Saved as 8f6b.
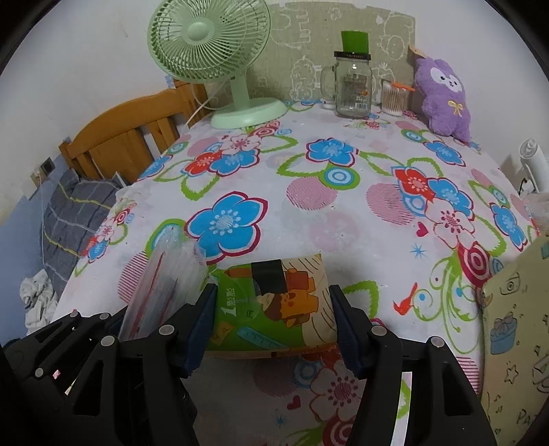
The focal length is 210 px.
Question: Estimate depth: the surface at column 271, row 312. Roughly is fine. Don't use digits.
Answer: Four inches.

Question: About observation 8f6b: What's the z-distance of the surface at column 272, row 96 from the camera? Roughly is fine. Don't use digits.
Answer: Eighteen inches.

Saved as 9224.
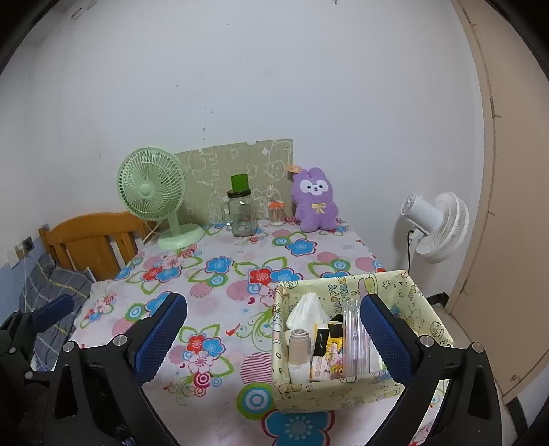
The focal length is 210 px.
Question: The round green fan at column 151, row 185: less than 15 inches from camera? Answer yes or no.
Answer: No.

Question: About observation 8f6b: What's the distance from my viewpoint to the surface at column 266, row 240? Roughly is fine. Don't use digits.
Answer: Seven inches.

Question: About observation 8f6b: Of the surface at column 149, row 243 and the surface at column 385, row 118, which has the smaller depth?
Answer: The surface at column 149, row 243.

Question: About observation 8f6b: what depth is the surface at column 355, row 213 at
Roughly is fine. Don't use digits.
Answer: Seven inches.

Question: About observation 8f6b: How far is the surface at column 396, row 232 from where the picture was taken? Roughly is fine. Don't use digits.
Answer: Seven inches.

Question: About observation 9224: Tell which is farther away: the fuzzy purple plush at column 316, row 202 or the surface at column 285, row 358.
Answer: The fuzzy purple plush at column 316, row 202.

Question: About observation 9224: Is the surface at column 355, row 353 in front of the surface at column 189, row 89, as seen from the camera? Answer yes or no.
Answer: Yes.

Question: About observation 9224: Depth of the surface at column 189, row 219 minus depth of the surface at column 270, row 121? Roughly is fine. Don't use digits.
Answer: Five inches.

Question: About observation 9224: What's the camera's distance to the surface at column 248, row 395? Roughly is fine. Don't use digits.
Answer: Eight inches.

